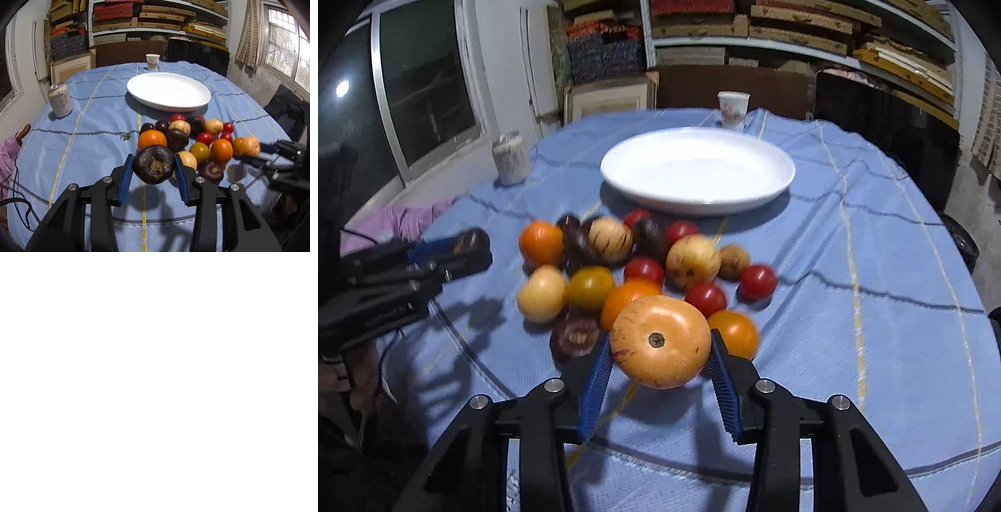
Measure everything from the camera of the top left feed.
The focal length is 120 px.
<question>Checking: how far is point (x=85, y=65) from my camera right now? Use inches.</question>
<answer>42.6</answer>
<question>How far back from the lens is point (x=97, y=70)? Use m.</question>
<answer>0.601</answer>
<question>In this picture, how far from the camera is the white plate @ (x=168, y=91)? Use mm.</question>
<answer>377</answer>
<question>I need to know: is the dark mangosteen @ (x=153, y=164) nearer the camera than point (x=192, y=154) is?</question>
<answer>Yep</answer>
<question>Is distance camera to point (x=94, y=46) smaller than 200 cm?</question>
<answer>Yep</answer>
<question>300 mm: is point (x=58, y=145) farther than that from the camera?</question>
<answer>Nope</answer>
